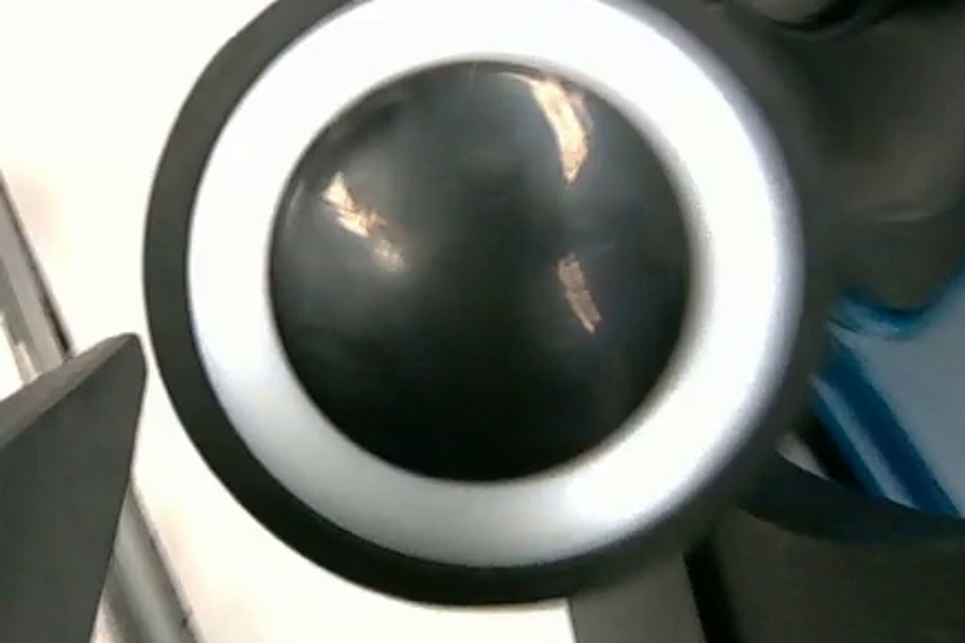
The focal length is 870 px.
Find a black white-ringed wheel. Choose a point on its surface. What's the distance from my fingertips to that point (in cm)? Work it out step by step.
Where the fingertips would meet: pixel (335, 350), depth: about 14.9 cm
Black white-ringed wheel: pixel (485, 267), depth: about 7.0 cm
Ahead = object depth - fingertip depth = 7.0 - 14.9 = -7.9 cm
Right of the fingertips: about 1.5 cm
Down from the fingertips: about -1.7 cm
Distance = sqrt(ahead^2 + right^2 + down^2) = sqrt((-7.9)^2 + 1.5^2 + (-1.7)^2) = 8.2 cm
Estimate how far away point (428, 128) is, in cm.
7.0
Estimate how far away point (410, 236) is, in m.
0.071
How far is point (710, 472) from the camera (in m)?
0.069
